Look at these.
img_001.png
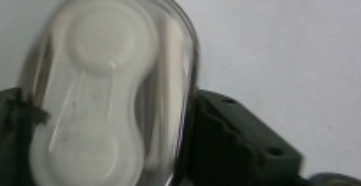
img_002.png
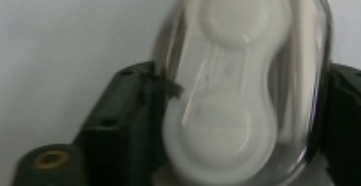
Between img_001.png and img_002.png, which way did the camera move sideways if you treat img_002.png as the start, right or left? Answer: right
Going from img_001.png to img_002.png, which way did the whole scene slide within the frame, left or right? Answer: right
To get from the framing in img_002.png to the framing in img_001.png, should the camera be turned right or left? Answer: right
